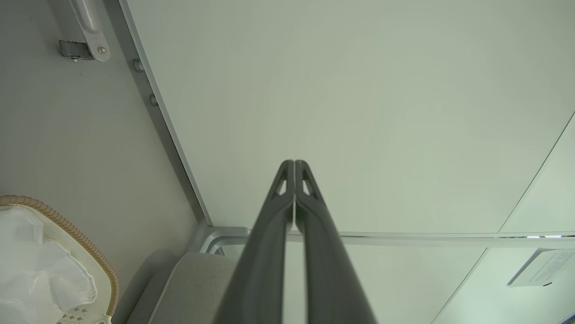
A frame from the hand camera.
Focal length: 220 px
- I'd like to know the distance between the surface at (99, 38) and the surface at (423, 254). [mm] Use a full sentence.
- The segment joining the surface at (99, 38) and the surface at (423, 254) has a length of 1245 mm.
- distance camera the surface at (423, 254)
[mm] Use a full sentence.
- The surface at (423, 254) lies at roughly 895 mm from the camera.
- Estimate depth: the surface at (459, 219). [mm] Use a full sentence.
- Judging by eye, the surface at (459, 219) is 778 mm from the camera.
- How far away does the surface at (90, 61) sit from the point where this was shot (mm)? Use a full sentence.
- The distance between the lens and the surface at (90, 61) is 483 mm.
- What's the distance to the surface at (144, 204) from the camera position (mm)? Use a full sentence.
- The estimated depth of the surface at (144, 204) from the camera is 650 mm.
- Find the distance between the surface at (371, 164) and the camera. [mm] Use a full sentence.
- From the lens, the surface at (371, 164) is about 675 mm away.
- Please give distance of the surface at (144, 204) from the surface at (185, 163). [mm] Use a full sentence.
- As the crow flies, the surface at (144, 204) to the surface at (185, 163) is 173 mm.
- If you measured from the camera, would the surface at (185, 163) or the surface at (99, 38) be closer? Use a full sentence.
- In the depth comparison of the surface at (185, 163) and the surface at (99, 38), the closer one is the surface at (99, 38).
